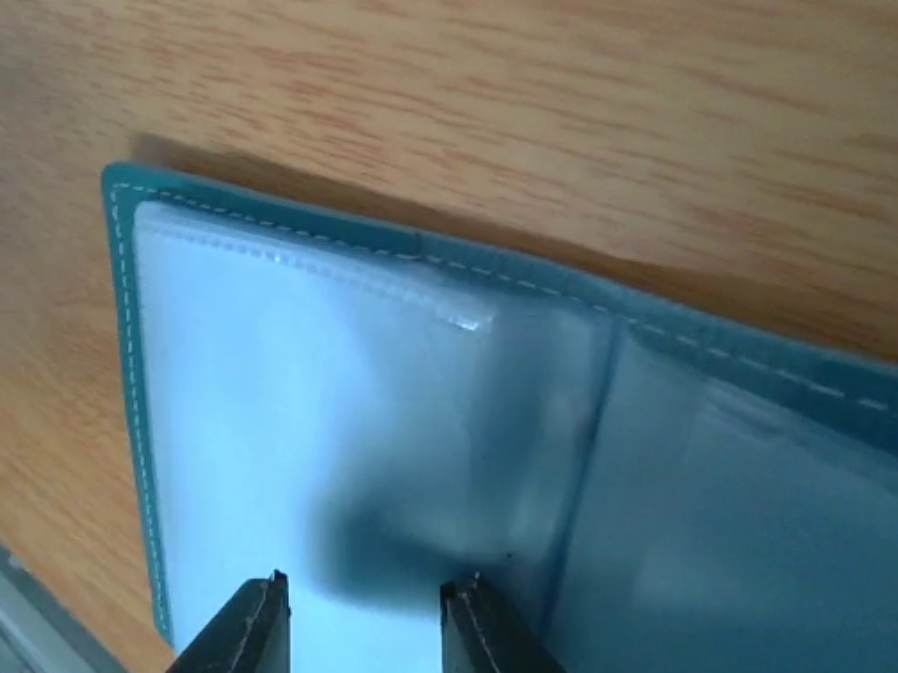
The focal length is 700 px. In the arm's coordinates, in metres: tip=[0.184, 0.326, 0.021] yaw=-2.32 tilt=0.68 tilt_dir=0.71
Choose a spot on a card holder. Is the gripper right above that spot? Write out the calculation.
Card holder: at (376, 412)
Where the gripper would land: (388, 595)
Gap right in the image ≈ -0.002 m
Gap up in the image ≈ 0.029 m
Image right, in the arm's axes = (cos(yaw), sin(yaw)) = (cos(-2.32), sin(-2.32)) = (-0.681, -0.732)
Image up, in the arm's axes = (-sin(yaw), cos(yaw)) = (0.732, -0.681)
Move = gap right * image right + gap up * image up = -0.002 * (-0.681, -0.732) + 0.029 * (0.732, -0.681) = (0.023, -0.018) m
Goal = tip + move = (0.184, 0.326) + (0.023, -0.018) = (0.207, 0.308) m
Distance to move = sqrt(0.023^2 + (-0.018)^2) = 0.029 m
Lined up (within 0.02 m)? 0.029 >= 0.02, so no
